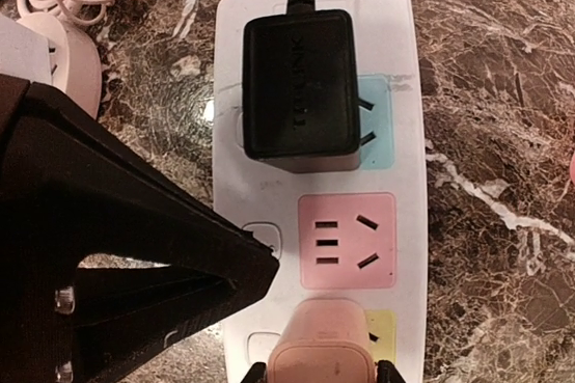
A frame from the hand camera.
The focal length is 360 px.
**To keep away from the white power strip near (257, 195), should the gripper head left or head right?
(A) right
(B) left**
A

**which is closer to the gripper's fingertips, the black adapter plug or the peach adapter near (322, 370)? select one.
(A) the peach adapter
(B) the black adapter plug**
A

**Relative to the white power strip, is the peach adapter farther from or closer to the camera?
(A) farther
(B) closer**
B

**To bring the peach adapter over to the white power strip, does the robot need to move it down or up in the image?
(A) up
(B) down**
A

